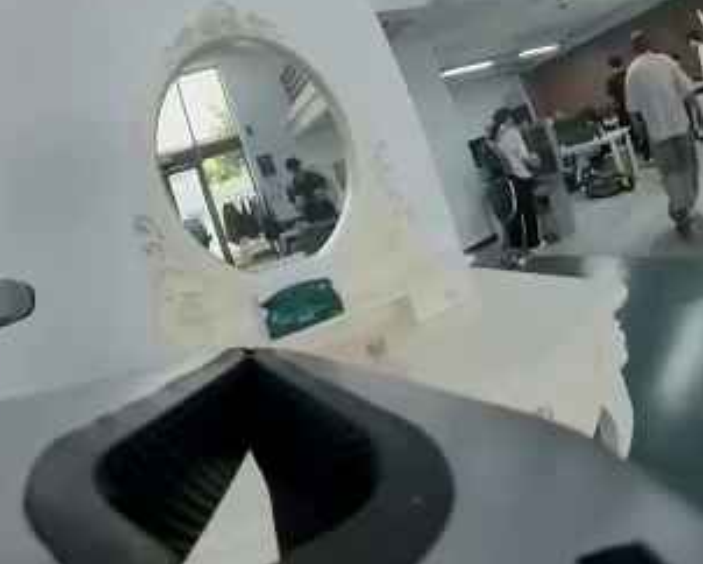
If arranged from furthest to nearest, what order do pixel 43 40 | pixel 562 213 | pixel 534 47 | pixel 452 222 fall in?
pixel 534 47, pixel 562 213, pixel 452 222, pixel 43 40

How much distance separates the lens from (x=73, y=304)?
0.574 m

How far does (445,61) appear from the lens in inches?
154.01

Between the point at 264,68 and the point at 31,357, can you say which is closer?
the point at 31,357

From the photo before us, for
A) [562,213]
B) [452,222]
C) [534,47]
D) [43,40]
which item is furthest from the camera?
[534,47]

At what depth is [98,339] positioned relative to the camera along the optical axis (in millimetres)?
609

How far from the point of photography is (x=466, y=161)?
13.503 ft

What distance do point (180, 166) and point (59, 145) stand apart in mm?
263

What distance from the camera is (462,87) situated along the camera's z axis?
13.422 feet

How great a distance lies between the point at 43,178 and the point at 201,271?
1.259 ft

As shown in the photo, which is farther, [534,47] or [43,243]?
[534,47]

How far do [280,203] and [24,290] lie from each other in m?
0.645

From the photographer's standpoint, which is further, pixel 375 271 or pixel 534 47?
pixel 534 47

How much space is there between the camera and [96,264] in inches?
23.10

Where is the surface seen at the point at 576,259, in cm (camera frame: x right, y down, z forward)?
(182.2, -8.7, 281.8)

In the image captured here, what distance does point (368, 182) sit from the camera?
31.95 inches

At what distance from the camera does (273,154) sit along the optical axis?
74.6 centimetres

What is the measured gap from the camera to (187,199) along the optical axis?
0.668 m

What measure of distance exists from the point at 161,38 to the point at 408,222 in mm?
725

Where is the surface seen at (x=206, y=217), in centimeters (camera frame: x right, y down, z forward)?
(-30.4, -12.5, 69.2)

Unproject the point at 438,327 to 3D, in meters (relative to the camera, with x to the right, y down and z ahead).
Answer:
(0.177, 0.094, 0.758)

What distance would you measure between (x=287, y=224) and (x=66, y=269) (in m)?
0.481

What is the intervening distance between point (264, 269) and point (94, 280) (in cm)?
35.5
